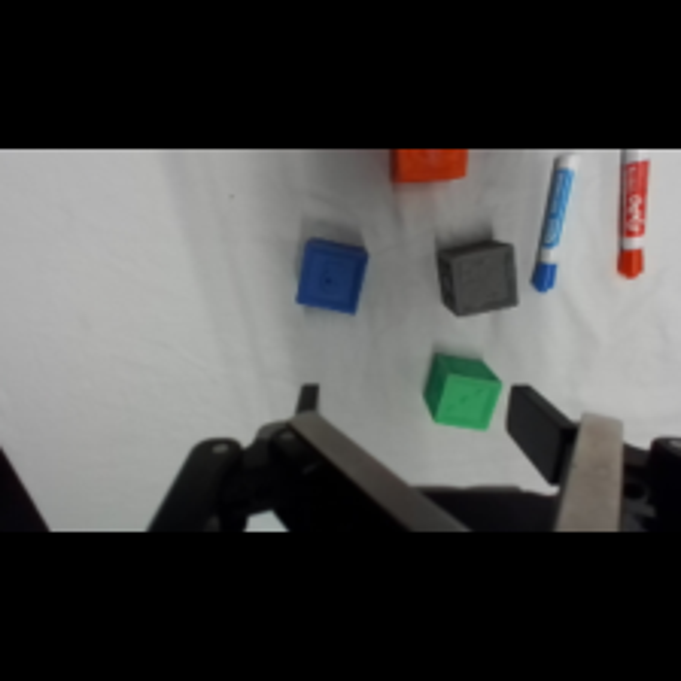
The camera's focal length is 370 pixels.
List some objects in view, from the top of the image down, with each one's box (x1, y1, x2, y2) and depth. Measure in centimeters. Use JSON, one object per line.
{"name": "red marker", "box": [617, 149, 651, 280], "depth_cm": 33.0}
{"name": "blue marker", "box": [532, 155, 581, 292], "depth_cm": 35.8}
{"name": "blue cube", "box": [298, 240, 368, 316], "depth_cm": 32.2}
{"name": "gray cube", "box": [438, 240, 517, 316], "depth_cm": 32.4}
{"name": "green cube", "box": [426, 356, 502, 432], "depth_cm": 36.1}

